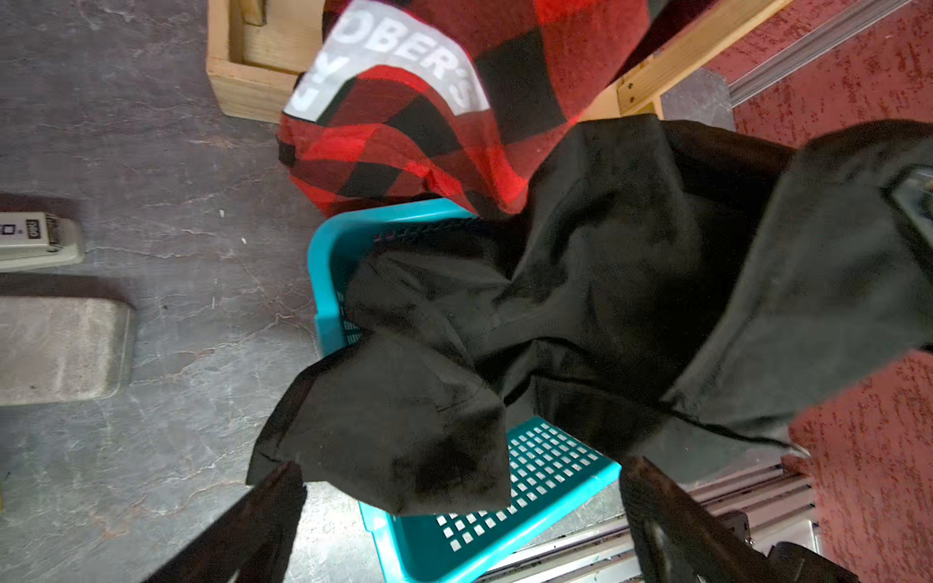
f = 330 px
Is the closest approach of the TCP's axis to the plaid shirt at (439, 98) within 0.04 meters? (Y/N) N
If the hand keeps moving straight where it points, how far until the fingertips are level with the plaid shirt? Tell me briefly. Close to 0.129 meters.
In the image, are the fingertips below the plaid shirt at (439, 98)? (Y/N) Y.
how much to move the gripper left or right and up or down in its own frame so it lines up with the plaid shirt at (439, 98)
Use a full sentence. It's 0.012 meters left and 0.094 meters up in the gripper's frame.
